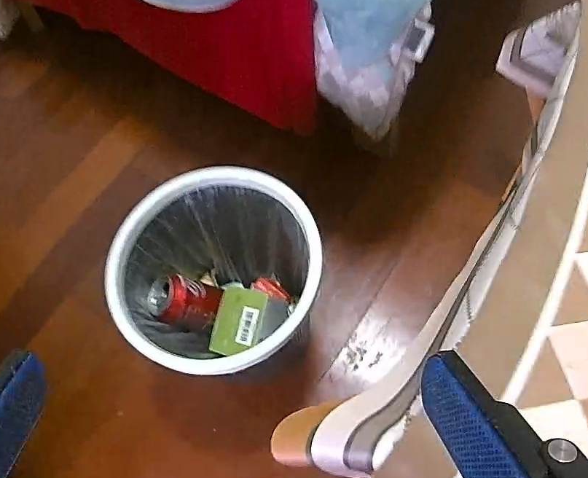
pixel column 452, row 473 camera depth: 219 mm
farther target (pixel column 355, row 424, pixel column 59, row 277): pixel column 59, row 277
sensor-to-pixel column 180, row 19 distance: 741 mm
